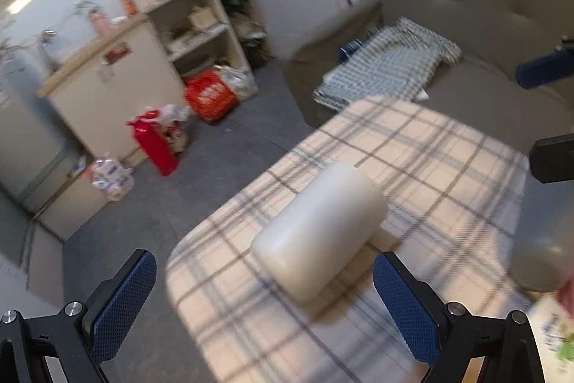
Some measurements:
(1) Is the white cup seen at [318, 229] more than 3.1 cm in width? Reply YES or NO.
Solution: YES
(2) Checking: how far is the white cup seen at [318, 229] from my camera right now in cm? Number only.
Solution: 18.4
(3) Report the depth value at the plaid-covered table seen at [424, 159]. (in cm) Number only.
Solution: 26.1
